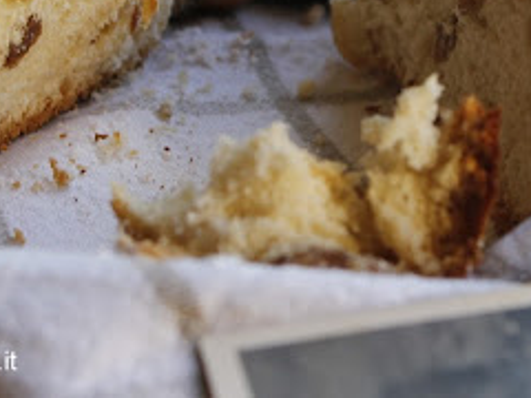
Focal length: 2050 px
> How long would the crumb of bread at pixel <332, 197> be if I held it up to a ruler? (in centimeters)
close to 7.5 centimeters
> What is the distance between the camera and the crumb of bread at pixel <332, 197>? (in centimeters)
41.4 centimeters.
